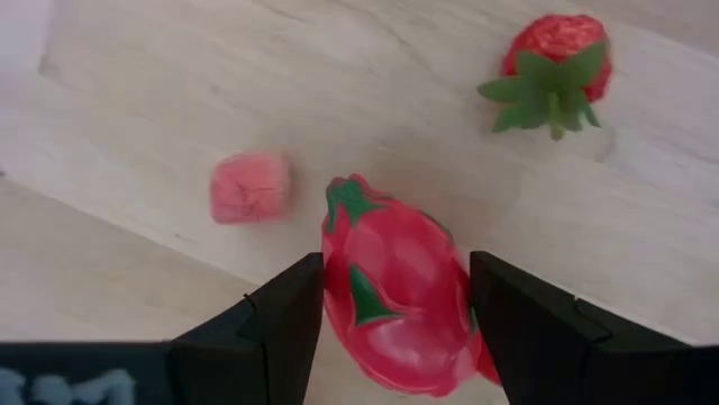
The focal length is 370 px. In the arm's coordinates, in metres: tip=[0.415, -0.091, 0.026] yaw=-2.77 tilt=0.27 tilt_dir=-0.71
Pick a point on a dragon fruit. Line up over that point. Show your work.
Dragon fruit: pixel (336, 280)
Going straight down, the gripper lands at: (396, 266)
Offset right in the picture ≈ -0.016 m
Offset up in the picture ≈ -0.002 m
Picture right, in the arm's axes = (cos(yaw), sin(yaw)) = (cos(-2.77), sin(-2.77)) = (-0.932, -0.363)
Picture up, in the arm's axes = (-sin(yaw), cos(yaw)) = (0.363, -0.932)
Move = offset right · picture right + offset up · picture up = -0.016 · (-0.932, -0.363) + (-0.002) · (0.363, -0.932) = (0.014, 0.008) m
Target = tip + move = (0.415, -0.091) + (0.014, 0.008) = (0.429, -0.083) m
Length of the move = √(0.014² + 0.008²) = 0.016 m
Already lined up (within 0.02 m)? 0.016 < 0.02, so yes
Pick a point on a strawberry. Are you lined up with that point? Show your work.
Strawberry: pixel (553, 62)
Going straight down, the gripper lands at: (396, 266)
Offset right in the picture ≈ 0.043 m
Offset up in the picture ≈ 0.059 m
Picture right, in the arm's axes = (cos(yaw), sin(yaw)) = (cos(-2.77), sin(-2.77)) = (-0.932, -0.363)
Picture up, in the arm's axes = (-sin(yaw), cos(yaw)) = (0.363, -0.932)
Move = offset right · picture right + offset up · picture up = 0.043 · (-0.932, -0.363) + 0.059 · (0.363, -0.932) = (-0.019, -0.071) m
Target = tip + move = (0.415, -0.091) + (-0.019, -0.071) = (0.396, -0.162) m
Length of the move = √((-0.019)² + (-0.071)²) = 0.073 m
Lined up (within 0.02 m)? 0.073 ≥ 0.02, so no
